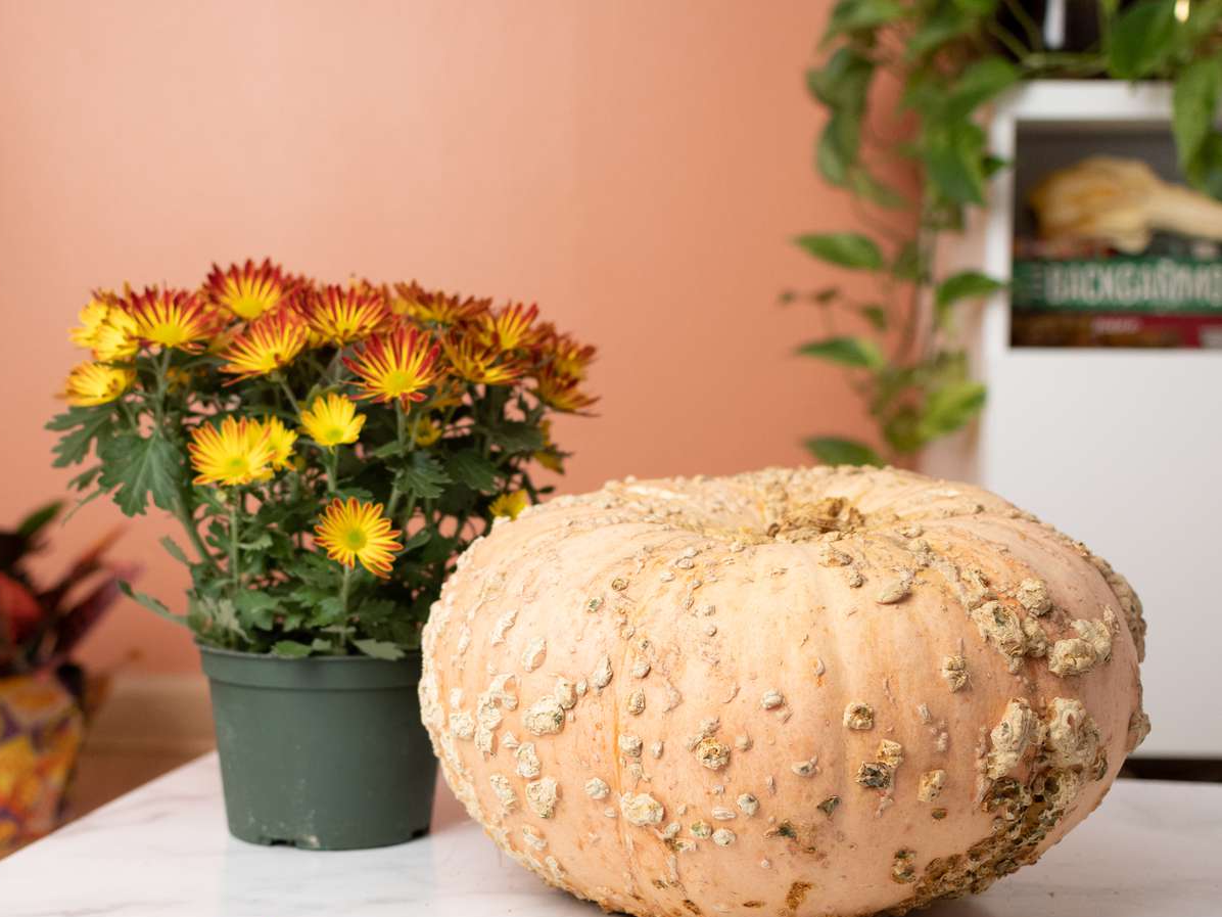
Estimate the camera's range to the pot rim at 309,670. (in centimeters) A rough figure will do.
Approximately 113 centimeters

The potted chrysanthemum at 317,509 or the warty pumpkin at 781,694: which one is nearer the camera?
The warty pumpkin

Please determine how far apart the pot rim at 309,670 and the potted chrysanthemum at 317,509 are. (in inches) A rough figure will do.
Approximately 3 inches

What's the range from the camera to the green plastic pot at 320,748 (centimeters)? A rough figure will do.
Approximately 114 centimeters

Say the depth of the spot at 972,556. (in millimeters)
Approximately 965 millimeters

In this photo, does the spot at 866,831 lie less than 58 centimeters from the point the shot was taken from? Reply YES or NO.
NO

